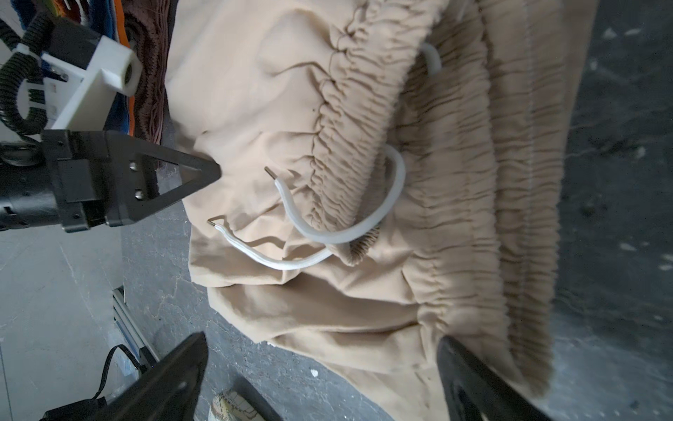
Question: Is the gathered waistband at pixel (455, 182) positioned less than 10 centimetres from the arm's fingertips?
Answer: yep

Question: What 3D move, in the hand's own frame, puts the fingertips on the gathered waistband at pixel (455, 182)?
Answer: right 5.5 centimetres / up 5.4 centimetres / forward 2.7 centimetres

